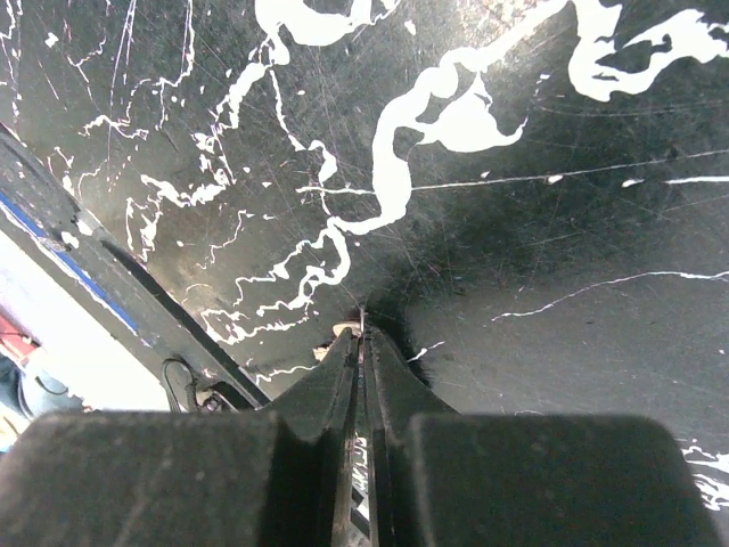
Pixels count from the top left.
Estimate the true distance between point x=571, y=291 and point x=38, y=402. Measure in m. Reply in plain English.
Approximately 0.870 m.

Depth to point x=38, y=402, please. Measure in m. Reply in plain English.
It's roughly 0.722 m from the lens.

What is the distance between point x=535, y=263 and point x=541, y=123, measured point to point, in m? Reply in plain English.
They're about 0.036 m apart.

